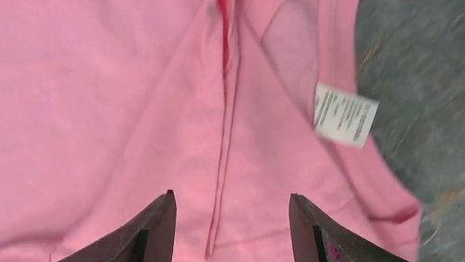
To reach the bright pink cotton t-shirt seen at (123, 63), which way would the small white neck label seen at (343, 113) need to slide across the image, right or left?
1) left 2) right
1) left
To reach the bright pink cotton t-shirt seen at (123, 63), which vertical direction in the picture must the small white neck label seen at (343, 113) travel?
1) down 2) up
2) up
